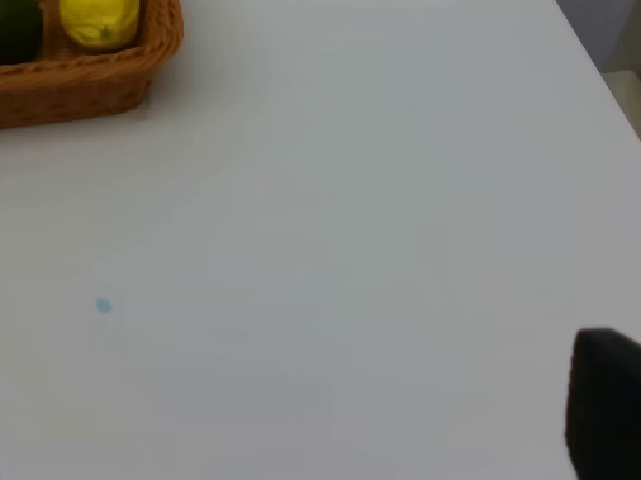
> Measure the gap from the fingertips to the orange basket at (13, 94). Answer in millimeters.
425
